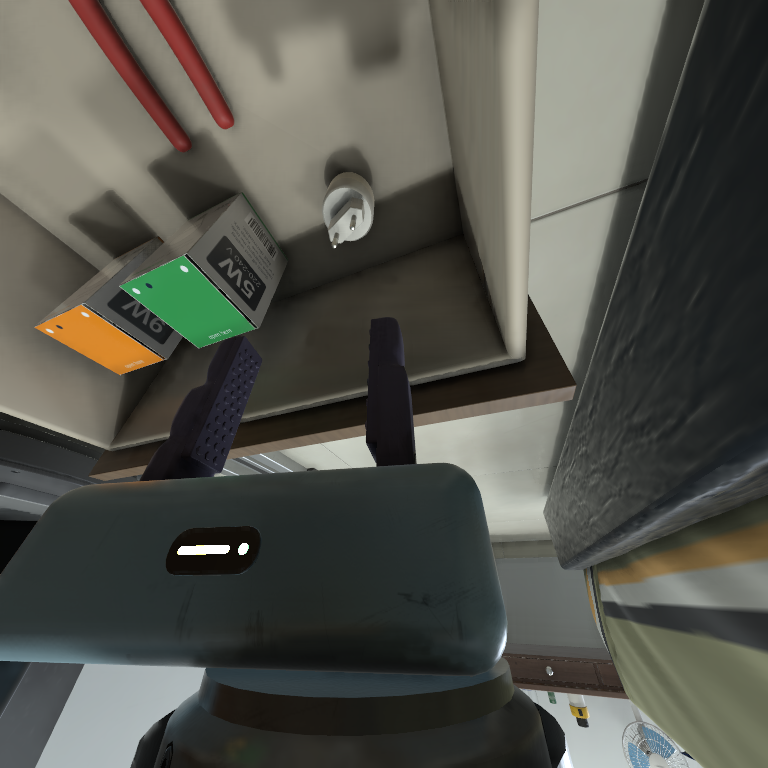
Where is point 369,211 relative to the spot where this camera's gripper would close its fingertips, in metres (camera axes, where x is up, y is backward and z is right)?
(0.114, -0.098, -0.007)

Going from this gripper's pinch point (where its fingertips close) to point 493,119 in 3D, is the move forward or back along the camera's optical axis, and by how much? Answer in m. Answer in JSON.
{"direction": "back", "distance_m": 0.025}

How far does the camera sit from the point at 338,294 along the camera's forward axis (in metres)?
0.284

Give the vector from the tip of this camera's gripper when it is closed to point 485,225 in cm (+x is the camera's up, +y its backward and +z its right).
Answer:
(6.3, -2.9, 5.9)

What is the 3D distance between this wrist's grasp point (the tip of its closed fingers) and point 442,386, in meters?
0.082

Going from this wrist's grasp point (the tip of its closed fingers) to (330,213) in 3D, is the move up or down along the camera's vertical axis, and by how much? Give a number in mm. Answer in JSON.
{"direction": "up", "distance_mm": 114}

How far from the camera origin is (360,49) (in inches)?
6.92

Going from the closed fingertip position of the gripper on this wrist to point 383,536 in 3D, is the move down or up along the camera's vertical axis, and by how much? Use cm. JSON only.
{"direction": "down", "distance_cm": 4.9}

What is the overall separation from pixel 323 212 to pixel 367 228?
0.119ft

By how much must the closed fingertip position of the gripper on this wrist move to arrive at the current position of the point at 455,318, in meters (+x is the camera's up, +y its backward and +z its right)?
(0.027, -0.084, 0.057)

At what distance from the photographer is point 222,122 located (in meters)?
0.195

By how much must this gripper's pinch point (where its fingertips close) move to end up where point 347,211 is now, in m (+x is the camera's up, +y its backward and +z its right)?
(0.104, -0.081, -0.022)

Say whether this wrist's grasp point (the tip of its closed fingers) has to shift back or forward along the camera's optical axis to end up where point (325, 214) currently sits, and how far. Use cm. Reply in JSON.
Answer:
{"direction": "forward", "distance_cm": 10.0}

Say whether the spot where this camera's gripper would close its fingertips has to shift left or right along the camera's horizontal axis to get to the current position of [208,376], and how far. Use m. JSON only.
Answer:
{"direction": "left", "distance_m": 0.063}

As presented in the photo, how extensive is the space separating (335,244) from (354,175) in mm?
68

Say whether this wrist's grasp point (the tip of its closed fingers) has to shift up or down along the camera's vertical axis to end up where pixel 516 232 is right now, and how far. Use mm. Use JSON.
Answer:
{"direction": "up", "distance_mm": 39}

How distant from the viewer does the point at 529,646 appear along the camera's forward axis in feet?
5.945

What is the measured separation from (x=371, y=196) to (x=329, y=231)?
0.160ft

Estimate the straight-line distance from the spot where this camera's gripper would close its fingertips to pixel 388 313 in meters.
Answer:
0.124

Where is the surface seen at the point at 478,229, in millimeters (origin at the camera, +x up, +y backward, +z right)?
(97, -172, 59)
